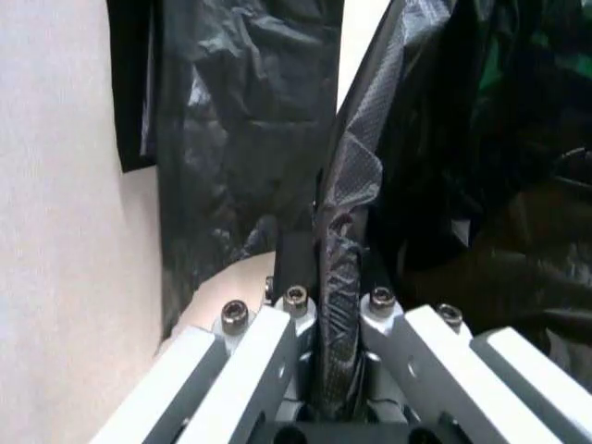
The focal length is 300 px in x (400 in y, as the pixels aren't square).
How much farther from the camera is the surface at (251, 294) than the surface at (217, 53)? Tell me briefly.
4.2 inches behind.
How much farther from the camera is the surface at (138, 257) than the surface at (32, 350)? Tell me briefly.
2.1 inches behind.
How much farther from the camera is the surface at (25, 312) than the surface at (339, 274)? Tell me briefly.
6.1 inches behind.
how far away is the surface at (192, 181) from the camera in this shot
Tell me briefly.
About 11.2 inches.
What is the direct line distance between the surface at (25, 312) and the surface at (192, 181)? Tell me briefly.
About 6.2 inches apart.
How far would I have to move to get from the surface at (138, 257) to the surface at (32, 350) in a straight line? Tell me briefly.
Close to 3.9 inches.
